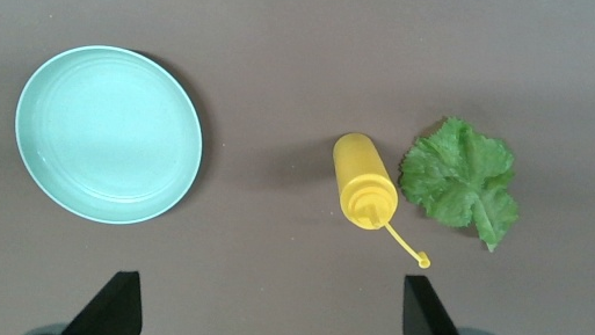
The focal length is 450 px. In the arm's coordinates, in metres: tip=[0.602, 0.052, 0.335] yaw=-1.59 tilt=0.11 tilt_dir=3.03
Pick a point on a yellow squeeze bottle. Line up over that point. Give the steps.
Yellow squeeze bottle: pixel (368, 195)
Where the gripper would land: (295, 107)
Error right in the image ≈ 0.061 m
Error up in the image ≈ -0.044 m
Image right, in the arm's axes = (cos(yaw), sin(yaw)) = (cos(-1.59), sin(-1.59)) = (-0.019, -1.000)
Image up, in the arm's axes = (-sin(yaw), cos(yaw)) = (1.000, -0.019)
Move = error right × image right + error up × image up = 0.061 × (-0.019, -1.000) + (-0.044) × (1.000, -0.019) = (-0.045, -0.060) m
Target = tip + move = (0.602, 0.052) + (-0.045, -0.060) = (0.557, -0.008) m
Distance to move = √((-0.045)² + (-0.060)²) = 0.075 m
Already lined up (within 0.02 m)? 0.075 ≥ 0.02, so no
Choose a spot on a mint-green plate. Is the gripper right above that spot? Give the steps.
Mint-green plate: pixel (110, 136)
Where the gripper would land: (295, 107)
Error right in the image ≈ -0.204 m
Error up in the image ≈ -0.030 m
Image right, in the arm's axes = (cos(yaw), sin(yaw)) = (cos(-1.59), sin(-1.59)) = (-0.019, -1.000)
Image up, in the arm's axes = (-sin(yaw), cos(yaw)) = (1.000, -0.019)
Move = error right × image right + error up × image up = -0.204 × (-0.019, -1.000) + (-0.030) × (1.000, -0.019) = (-0.026, 0.205) m
Target = tip + move = (0.602, 0.052) + (-0.026, 0.205) = (0.576, 0.257) m
Distance to move = √((-0.026)² + 0.205²) = 0.207 m
Lined up (within 0.02 m)? 0.207 ≥ 0.02, so no
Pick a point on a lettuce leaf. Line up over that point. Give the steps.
Lettuce leaf: pixel (456, 170)
Where the gripper would land: (295, 107)
Error right in the image ≈ 0.178 m
Error up in the image ≈ -0.072 m
Image right, in the arm's axes = (cos(yaw), sin(yaw)) = (cos(-1.59), sin(-1.59)) = (-0.019, -1.000)
Image up, in the arm's axes = (-sin(yaw), cos(yaw)) = (1.000, -0.019)
Move = error right × image right + error up × image up = 0.178 × (-0.019, -1.000) + (-0.072) × (1.000, -0.019) = (-0.075, -0.177) m
Target = tip + move = (0.602, 0.052) + (-0.075, -0.177) = (0.527, -0.125) m
Distance to move = √((-0.075)² + (-0.177)²) = 0.192 m
Already lined up (within 0.02 m)? 0.192 ≥ 0.02, so no
